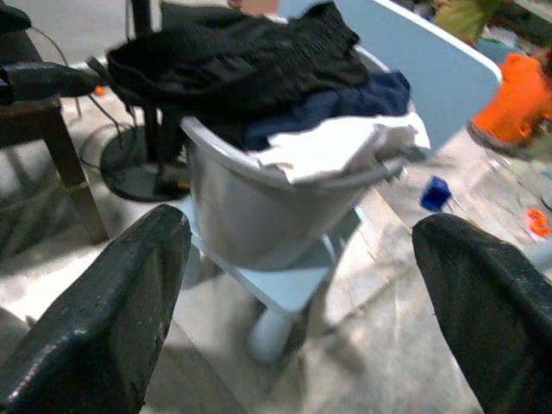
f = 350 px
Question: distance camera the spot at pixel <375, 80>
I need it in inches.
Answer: 18.3 in

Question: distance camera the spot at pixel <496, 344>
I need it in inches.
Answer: 2.6 in

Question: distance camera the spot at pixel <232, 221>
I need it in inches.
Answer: 18.5 in

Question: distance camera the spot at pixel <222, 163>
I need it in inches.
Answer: 13.3 in

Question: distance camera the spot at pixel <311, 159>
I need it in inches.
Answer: 12.9 in

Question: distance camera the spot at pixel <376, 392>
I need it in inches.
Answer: 31.0 in

